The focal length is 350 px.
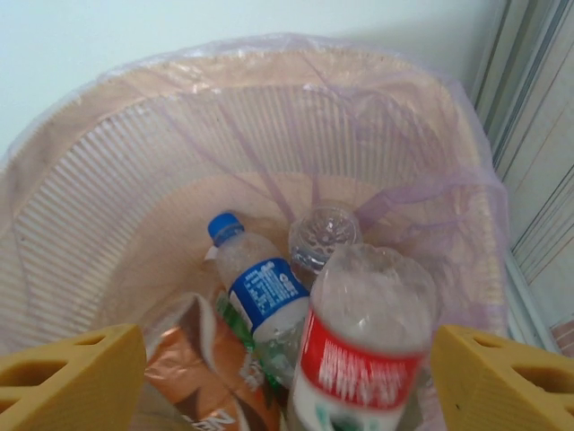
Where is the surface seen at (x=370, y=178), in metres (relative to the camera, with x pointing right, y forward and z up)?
(0.062, 0.253, 0.025)

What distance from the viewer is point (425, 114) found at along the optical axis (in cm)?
17.5

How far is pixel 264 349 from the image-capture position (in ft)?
0.844

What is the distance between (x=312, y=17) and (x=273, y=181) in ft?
0.749

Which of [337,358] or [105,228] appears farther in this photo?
[105,228]

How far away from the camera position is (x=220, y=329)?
0.754ft

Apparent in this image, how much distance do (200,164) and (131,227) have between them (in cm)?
7.5

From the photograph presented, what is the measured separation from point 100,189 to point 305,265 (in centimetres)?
16.1

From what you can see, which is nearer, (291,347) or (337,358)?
(337,358)

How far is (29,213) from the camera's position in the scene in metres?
0.207

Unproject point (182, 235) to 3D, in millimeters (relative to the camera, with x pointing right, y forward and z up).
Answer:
(-97, 334, -21)

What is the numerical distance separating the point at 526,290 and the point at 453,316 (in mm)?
377

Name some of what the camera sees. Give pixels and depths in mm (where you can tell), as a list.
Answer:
- blue-labelled bottle (260, 289): 269 mm
- clear bottle seen end-on (323, 238)
- red-labelled bottle (368, 346): 154 mm
- pale pink bin (134, 180): 271 mm

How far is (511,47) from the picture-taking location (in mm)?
379

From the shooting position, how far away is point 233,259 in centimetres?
29.5

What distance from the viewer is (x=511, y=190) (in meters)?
0.433

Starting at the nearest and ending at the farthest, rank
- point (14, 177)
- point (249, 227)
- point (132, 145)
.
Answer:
point (14, 177), point (132, 145), point (249, 227)

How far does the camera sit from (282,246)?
34.1cm
